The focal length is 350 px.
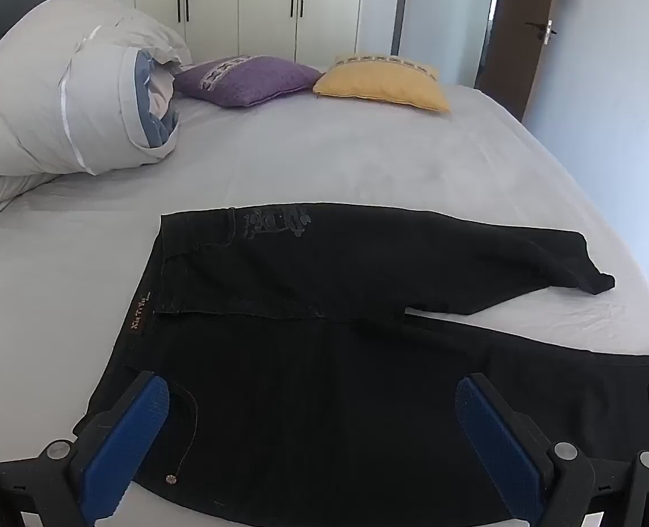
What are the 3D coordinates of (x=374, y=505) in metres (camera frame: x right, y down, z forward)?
(0.046, 0.209, 0.252)

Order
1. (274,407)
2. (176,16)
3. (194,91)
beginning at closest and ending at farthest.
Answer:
1. (274,407)
2. (194,91)
3. (176,16)

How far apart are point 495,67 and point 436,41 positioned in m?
0.893

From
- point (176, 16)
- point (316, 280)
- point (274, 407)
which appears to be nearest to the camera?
point (274, 407)

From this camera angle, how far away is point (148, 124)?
0.528 meters

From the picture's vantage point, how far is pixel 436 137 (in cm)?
87.5

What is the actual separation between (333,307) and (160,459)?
249 mm

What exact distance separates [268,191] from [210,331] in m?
0.324

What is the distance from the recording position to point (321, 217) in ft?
1.747

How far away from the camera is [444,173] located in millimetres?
723

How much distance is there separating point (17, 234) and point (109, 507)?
723mm

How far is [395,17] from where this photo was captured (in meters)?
2.311

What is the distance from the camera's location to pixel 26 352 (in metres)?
0.339

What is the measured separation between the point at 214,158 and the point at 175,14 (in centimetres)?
214.6

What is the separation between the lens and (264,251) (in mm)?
465

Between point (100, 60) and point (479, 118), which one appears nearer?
point (100, 60)

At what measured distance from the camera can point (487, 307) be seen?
440 mm

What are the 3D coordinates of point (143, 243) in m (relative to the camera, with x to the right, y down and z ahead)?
(-0.284, -0.033, 0.502)

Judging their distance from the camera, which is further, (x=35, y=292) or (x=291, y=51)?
(x=291, y=51)

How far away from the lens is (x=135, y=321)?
37.2 centimetres

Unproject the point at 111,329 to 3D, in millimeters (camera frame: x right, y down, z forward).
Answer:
(-271, 81, 384)

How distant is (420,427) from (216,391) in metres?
0.202

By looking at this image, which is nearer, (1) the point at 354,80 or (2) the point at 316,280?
(2) the point at 316,280
